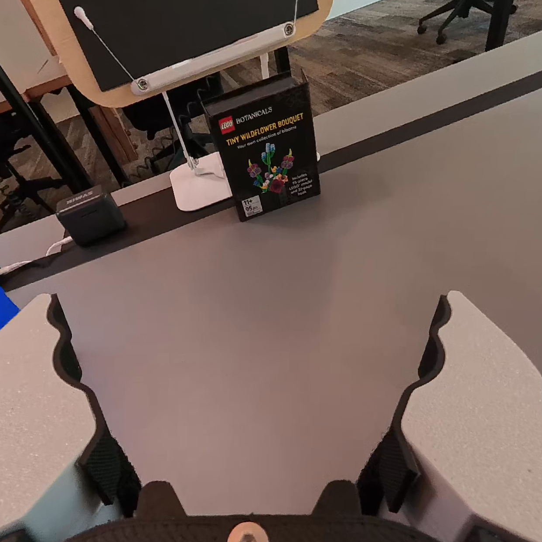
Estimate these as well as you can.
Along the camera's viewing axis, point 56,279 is 463 mm out.
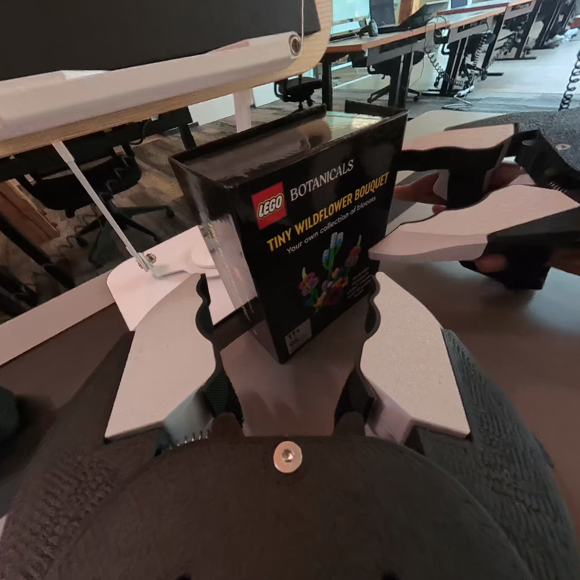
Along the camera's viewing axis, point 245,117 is 226 mm out.
